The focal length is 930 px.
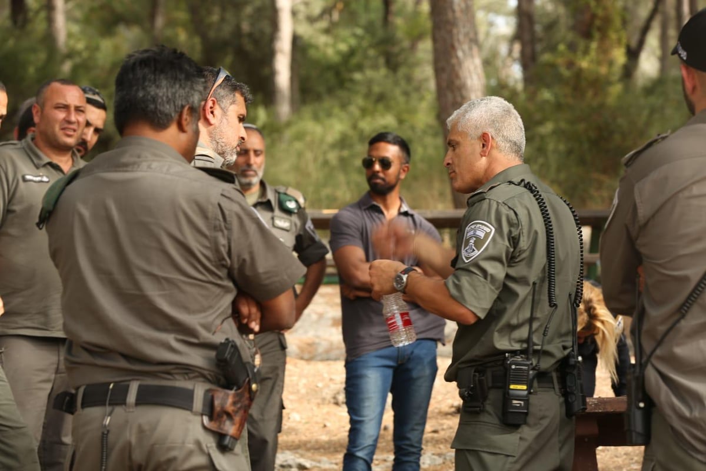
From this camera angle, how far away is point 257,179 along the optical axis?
5805mm

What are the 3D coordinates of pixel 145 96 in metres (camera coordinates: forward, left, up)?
(3.11, 0.69, 0.46)

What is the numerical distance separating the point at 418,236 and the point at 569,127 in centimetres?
1203

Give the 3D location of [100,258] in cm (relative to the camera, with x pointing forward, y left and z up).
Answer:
(305, 83, -8)

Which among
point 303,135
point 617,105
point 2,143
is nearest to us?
point 2,143

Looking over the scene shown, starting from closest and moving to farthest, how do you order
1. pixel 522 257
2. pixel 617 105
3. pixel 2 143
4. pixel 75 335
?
1. pixel 75 335
2. pixel 522 257
3. pixel 2 143
4. pixel 617 105

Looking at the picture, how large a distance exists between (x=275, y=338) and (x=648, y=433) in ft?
9.78

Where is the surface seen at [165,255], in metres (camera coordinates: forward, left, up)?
(3.02, 0.61, -0.06)

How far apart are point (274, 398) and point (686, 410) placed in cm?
311

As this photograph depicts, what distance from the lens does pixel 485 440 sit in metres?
3.71

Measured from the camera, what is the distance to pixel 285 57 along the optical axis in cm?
2144

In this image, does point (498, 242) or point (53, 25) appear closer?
point (498, 242)

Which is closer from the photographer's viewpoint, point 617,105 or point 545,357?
point 545,357

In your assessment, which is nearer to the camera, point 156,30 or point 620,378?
point 620,378

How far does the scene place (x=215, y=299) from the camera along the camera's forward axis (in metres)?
3.12

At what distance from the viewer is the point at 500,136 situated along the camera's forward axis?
3.98 meters

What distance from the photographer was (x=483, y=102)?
401cm

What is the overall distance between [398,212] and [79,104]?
2.14m

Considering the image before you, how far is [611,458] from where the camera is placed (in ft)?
22.2

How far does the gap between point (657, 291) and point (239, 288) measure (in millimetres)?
1405

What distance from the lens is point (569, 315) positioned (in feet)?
12.8

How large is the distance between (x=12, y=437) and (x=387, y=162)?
2.96 m

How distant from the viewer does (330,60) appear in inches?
1147
